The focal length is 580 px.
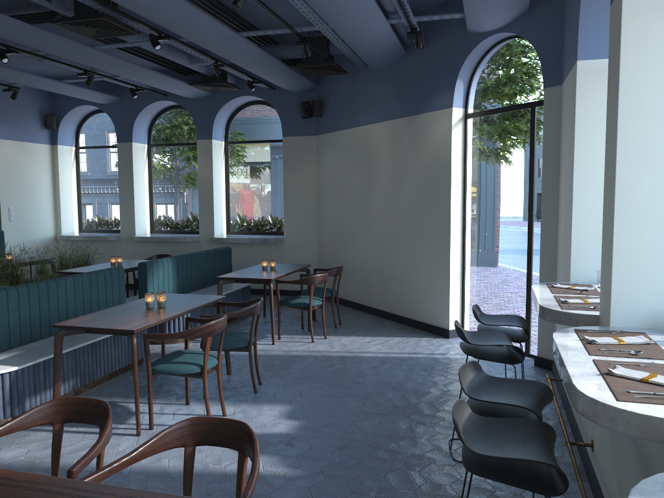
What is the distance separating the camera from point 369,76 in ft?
26.2

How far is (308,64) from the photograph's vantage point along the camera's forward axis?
7583mm

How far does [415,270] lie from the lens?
7306 mm

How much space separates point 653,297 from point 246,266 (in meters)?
7.74

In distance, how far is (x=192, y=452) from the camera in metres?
2.29

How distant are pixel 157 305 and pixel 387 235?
3706mm

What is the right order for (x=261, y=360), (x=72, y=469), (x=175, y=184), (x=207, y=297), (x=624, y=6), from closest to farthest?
(x=72, y=469) → (x=624, y=6) → (x=207, y=297) → (x=261, y=360) → (x=175, y=184)

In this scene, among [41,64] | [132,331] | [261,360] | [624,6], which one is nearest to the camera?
[624,6]

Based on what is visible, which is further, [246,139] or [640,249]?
[246,139]

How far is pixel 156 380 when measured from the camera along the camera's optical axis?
528 cm

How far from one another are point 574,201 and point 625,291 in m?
1.66

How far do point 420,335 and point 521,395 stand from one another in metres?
4.27

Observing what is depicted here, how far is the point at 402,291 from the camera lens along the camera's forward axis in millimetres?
7571

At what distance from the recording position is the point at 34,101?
10.4m

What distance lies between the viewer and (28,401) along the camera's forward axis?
14.2 ft

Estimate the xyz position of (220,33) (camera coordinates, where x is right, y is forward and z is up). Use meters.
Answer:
(-1.19, 6.14, 2.30)

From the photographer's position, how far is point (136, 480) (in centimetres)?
342

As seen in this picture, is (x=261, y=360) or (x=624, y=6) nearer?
(x=624, y=6)

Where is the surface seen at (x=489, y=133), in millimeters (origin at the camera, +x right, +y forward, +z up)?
(1740, 6364, 1274)

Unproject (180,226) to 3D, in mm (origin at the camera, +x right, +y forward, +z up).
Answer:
(-2847, 10812, 421)

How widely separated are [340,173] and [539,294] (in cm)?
525

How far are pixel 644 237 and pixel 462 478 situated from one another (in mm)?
1710

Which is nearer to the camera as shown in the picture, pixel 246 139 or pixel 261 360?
pixel 261 360
